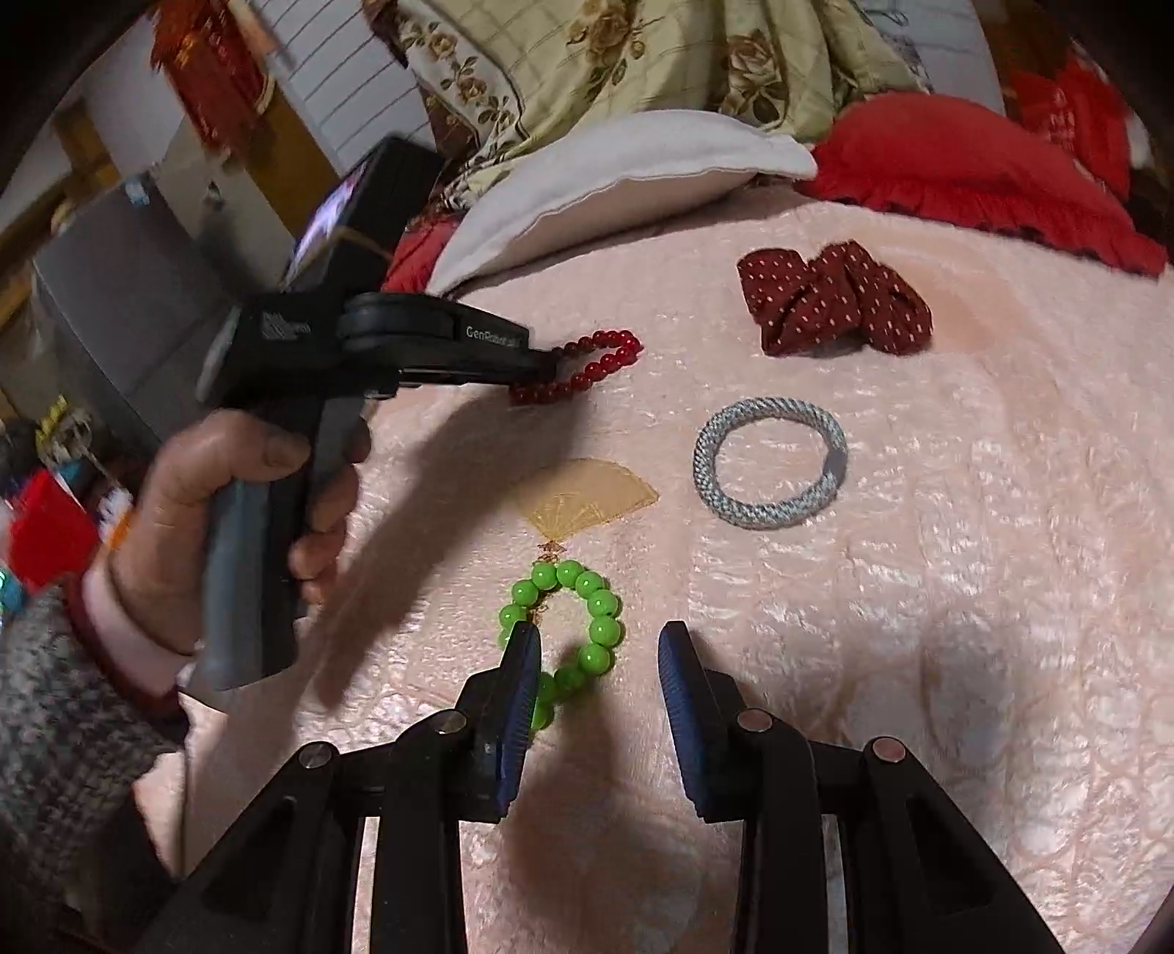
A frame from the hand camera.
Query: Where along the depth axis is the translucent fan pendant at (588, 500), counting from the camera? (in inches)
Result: Around 7.0 inches.
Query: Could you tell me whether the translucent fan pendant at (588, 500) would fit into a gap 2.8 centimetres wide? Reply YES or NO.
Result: NO.
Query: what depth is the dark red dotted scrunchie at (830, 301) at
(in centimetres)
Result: Around 16.0 centimetres.
